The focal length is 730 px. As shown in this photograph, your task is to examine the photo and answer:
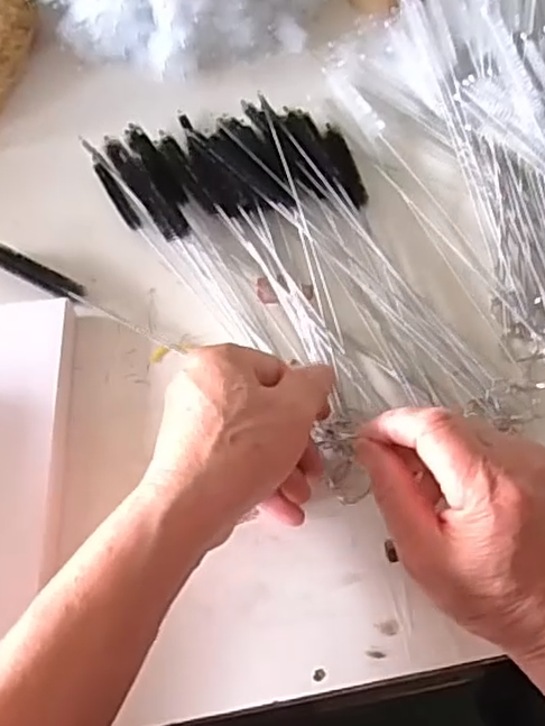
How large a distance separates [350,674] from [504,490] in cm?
12.8

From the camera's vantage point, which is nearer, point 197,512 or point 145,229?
point 197,512

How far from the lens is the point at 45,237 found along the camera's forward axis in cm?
52.6

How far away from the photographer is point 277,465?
32.6cm

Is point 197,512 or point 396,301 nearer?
point 197,512

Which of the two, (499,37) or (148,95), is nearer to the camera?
(499,37)

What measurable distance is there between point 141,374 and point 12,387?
0.245ft

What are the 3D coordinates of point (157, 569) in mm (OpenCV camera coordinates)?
(-46, 82, 288)

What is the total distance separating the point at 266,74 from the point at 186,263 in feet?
0.689

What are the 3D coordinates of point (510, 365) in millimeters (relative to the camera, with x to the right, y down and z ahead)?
(143, 1, 430)

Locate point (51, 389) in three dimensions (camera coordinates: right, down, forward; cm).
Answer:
(-13.0, 1.6, 43.4)

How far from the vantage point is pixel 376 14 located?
613mm

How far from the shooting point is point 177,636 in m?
0.361

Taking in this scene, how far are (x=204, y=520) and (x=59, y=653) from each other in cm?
7.4

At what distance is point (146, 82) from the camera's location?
59.6cm

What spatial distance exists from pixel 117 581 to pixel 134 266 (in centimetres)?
27.3

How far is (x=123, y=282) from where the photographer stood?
0.498m

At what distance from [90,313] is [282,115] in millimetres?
201

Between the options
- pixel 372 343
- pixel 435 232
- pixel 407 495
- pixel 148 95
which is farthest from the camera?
pixel 148 95

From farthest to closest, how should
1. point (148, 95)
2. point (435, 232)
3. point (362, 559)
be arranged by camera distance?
point (148, 95)
point (435, 232)
point (362, 559)

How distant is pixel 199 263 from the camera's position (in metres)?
0.482

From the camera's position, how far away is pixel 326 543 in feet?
1.264

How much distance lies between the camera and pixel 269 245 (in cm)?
48.4
